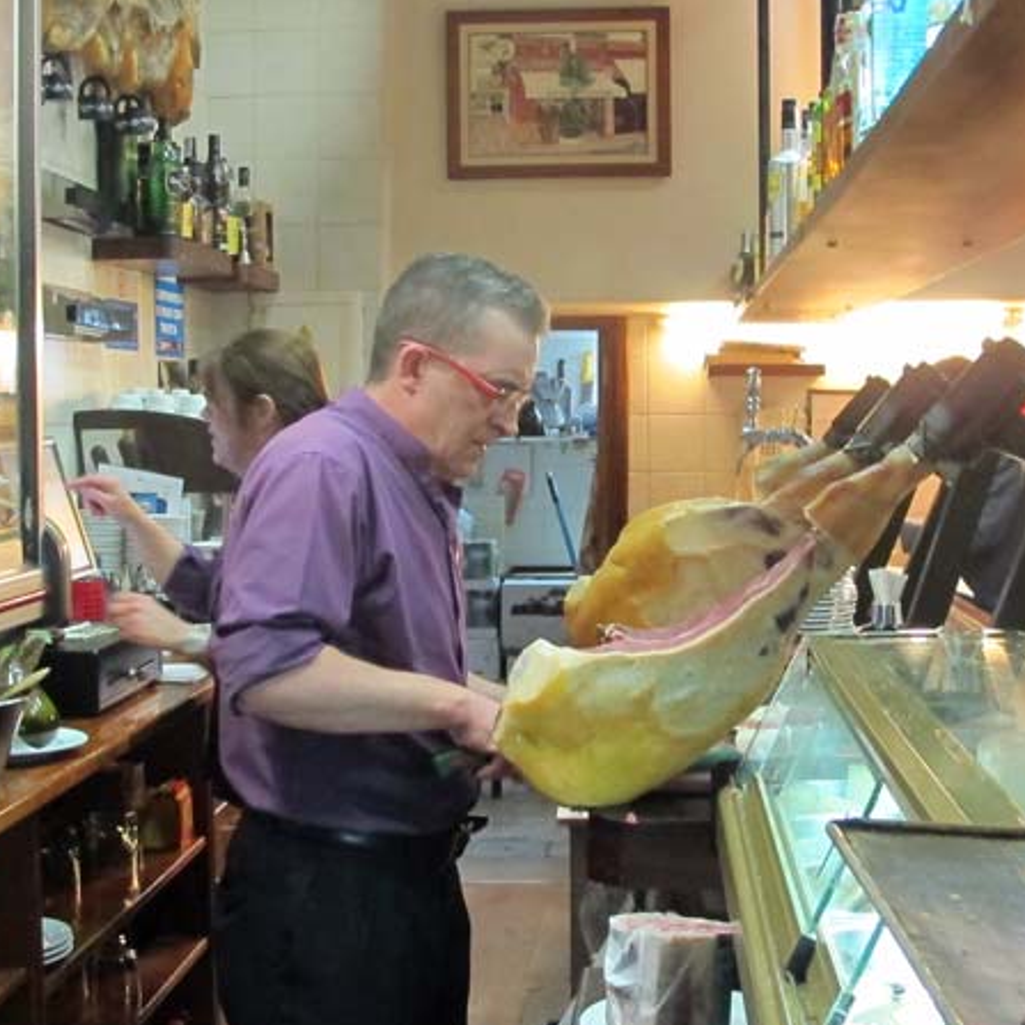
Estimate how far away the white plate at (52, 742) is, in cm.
273.5
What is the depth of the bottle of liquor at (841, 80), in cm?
233.8
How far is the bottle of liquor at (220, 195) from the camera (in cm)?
511.7
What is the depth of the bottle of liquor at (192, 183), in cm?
481.1
